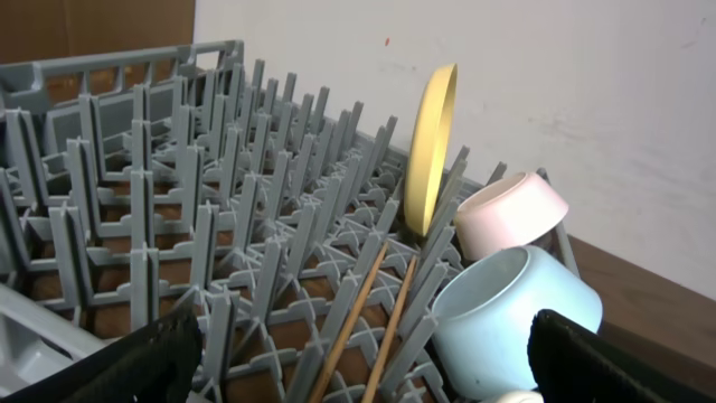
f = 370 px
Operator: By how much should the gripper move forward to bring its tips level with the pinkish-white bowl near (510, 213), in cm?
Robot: 23.0 centimetres.
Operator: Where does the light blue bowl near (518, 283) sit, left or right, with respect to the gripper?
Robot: Right.
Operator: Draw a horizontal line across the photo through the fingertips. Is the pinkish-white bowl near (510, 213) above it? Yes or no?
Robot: Yes.
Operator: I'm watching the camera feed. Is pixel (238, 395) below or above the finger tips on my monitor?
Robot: Below.
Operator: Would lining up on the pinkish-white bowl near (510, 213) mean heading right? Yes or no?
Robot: Yes.
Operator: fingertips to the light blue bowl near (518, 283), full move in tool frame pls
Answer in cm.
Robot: Right 9.7 centimetres, down 7.1 centimetres, forward 10.7 centimetres.
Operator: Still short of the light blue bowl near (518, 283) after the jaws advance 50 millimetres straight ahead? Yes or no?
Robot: Yes.
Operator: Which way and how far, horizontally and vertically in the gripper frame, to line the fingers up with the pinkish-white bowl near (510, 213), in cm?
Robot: Right 14.0 centimetres, down 8.6 centimetres.
